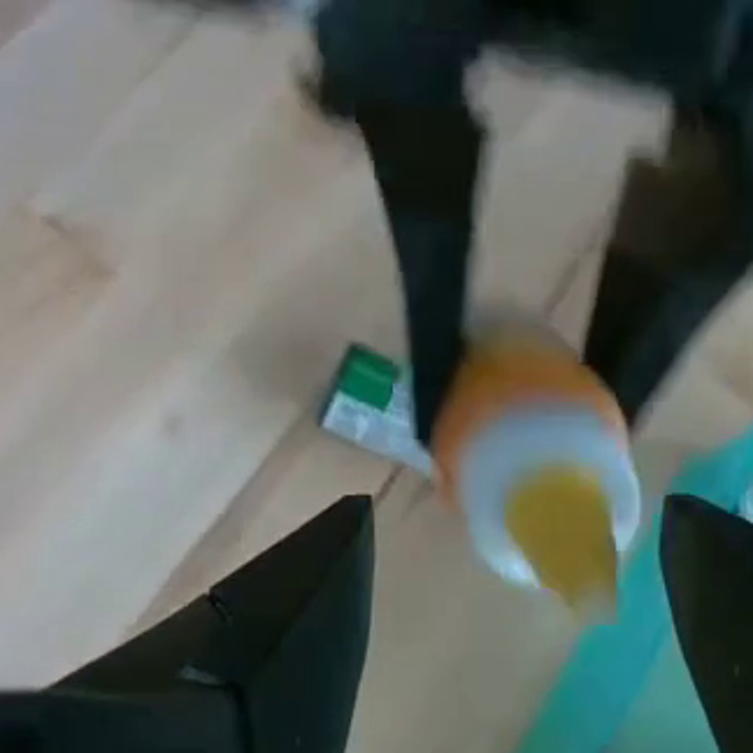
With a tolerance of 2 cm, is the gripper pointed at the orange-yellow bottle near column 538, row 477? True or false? True
